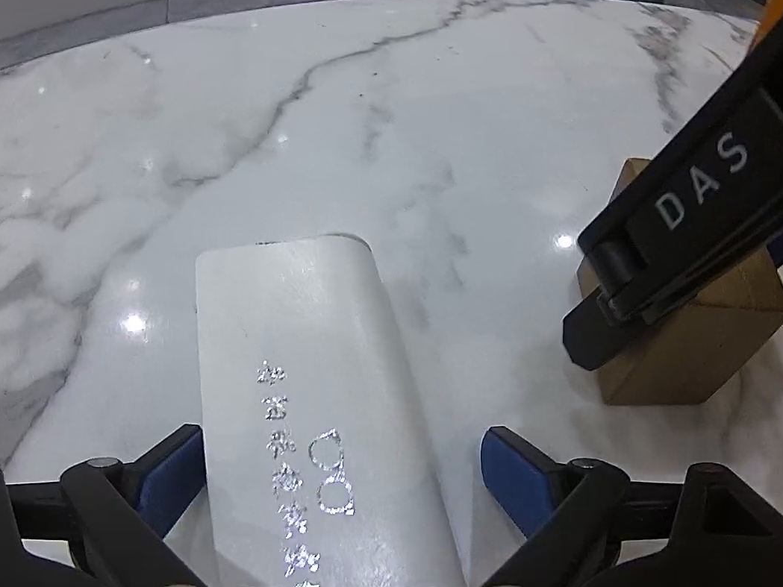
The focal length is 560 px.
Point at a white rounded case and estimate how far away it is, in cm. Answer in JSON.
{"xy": [322, 403], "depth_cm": 13.7}
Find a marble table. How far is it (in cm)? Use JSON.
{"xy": [46, 224], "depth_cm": 21.4}
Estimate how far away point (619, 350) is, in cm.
14.5
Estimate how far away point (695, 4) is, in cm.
140.5
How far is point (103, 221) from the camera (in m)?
0.214
